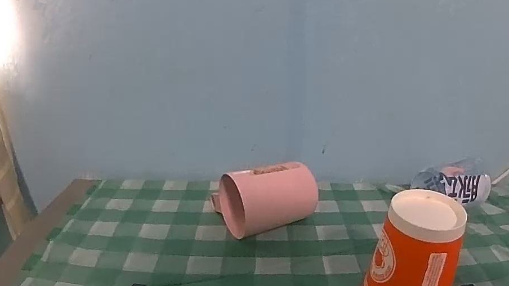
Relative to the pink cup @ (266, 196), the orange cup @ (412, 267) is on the right in the image.
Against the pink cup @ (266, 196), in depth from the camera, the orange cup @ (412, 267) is closer.
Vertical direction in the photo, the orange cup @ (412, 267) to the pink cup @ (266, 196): up.
